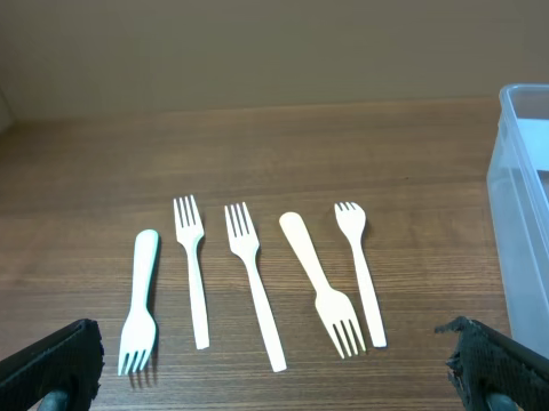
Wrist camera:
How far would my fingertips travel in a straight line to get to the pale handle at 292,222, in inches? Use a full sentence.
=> The distance from the fingertips to the pale handle at 292,222 is 10.9 in.
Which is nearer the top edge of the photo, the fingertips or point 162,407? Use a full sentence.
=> The fingertips are nearer the top of the photo than point 162,407.
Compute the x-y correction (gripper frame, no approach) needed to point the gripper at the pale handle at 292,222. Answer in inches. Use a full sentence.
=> Aligning the claw with the pale handle at 292,222 in the end effector's frame takes 0.4 in to the right and 4.1 in down.
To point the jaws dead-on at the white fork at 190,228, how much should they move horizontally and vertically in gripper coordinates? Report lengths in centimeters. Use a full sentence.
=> The sideways and vertical offset from the gripper's axis to the white fork at 190,228 is 9.2 cm to the left and 11.3 cm down.
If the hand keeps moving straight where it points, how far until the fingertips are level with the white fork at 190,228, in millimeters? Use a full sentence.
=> Along the gripper's pointing direction, the white fork at 190,228 lies ahead of the fingertips by 256 mm.
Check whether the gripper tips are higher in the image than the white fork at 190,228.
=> No.
